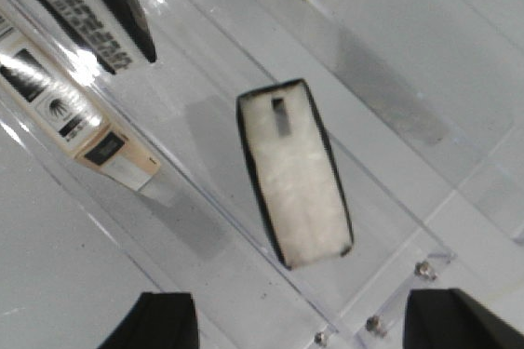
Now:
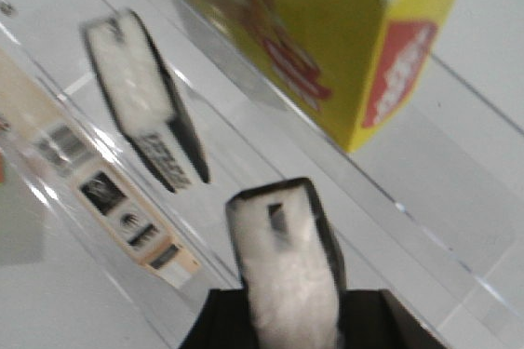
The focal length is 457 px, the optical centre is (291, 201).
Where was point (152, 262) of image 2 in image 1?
[89, 155]
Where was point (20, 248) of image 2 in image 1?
out of view
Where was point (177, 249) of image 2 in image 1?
[122, 142]
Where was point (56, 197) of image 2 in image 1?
out of view
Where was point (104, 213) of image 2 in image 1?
[30, 100]
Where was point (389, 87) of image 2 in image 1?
out of view
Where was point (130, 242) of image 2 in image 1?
[61, 132]
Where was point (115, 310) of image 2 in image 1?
[71, 217]
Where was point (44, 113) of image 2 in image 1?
out of view
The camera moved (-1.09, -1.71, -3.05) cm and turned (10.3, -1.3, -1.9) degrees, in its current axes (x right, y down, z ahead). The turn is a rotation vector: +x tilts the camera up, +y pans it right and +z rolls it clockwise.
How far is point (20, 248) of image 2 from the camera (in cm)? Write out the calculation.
Same point in image 1: out of view, so can't triangulate
Estimated depth ≈ 31.8 cm
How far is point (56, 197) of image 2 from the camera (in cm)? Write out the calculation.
Same point in image 1: out of view, so can't triangulate
Estimated depth ≈ 32.8 cm
